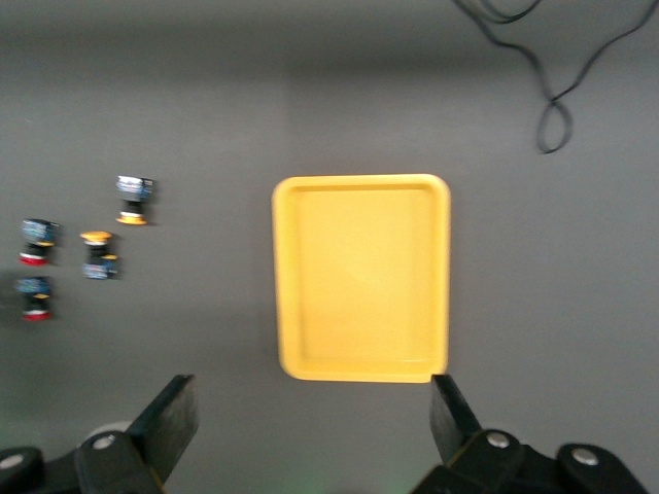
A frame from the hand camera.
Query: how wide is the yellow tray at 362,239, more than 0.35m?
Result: No.
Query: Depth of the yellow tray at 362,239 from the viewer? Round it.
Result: The depth is 25in.
